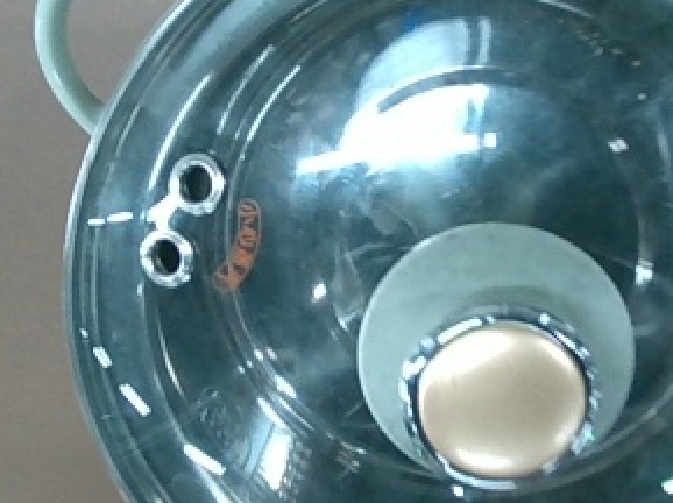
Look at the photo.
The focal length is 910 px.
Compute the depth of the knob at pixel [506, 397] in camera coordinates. About 19.9 centimeters.
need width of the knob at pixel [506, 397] Approximately 4.0 centimeters.
